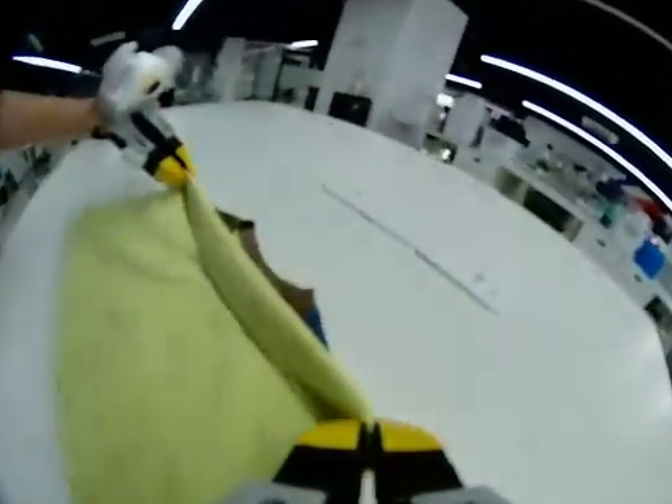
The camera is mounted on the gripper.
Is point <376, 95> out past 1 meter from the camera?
Yes
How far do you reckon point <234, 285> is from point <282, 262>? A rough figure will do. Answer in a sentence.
The estimated distance from point <282, 262> to point <234, 285> is 0.07 meters.
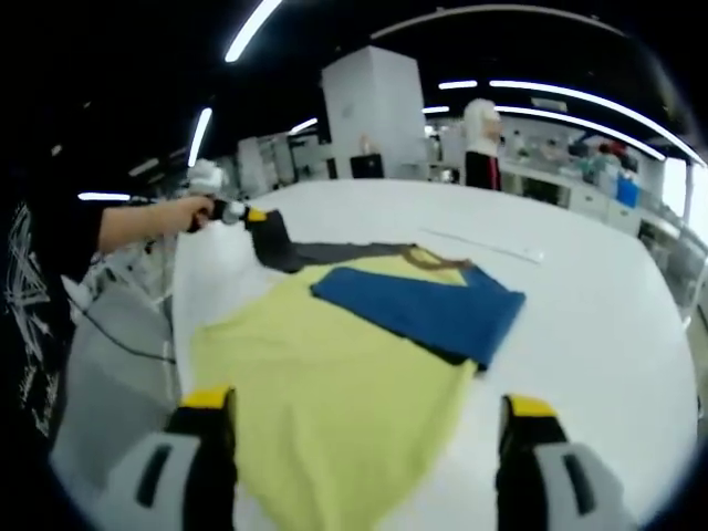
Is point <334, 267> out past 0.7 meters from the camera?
No
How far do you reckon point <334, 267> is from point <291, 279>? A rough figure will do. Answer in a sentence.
The estimated distance from point <291, 279> to point <334, 267> is 0.08 meters.
